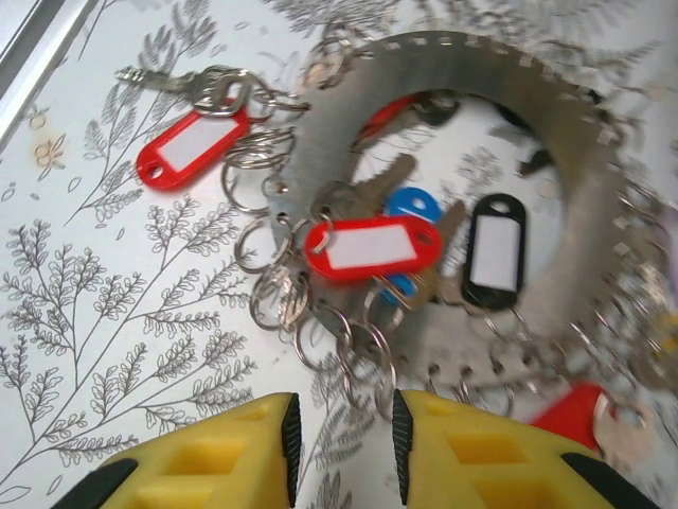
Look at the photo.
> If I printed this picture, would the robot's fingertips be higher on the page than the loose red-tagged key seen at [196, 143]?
no
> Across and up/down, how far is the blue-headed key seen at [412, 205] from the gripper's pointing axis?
right by 2.6 cm, up by 2.2 cm
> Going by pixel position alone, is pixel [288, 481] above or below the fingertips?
below
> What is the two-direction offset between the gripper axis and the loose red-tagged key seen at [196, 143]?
left by 5.8 cm, up by 4.3 cm
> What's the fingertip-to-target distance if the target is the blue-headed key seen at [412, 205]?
roughly 8.9 cm
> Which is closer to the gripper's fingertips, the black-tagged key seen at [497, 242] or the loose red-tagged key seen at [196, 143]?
the black-tagged key
